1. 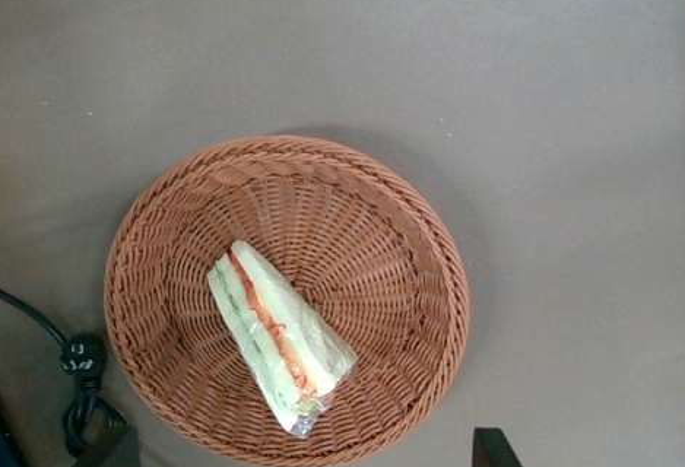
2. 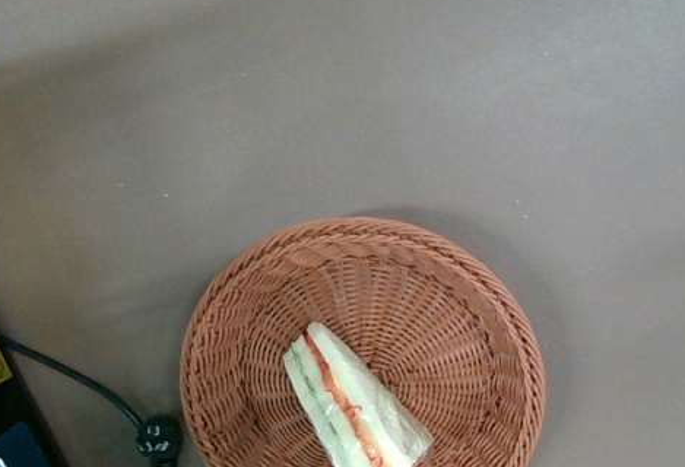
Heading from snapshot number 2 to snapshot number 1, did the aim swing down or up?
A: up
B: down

B

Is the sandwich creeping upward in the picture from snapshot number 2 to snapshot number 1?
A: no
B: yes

B

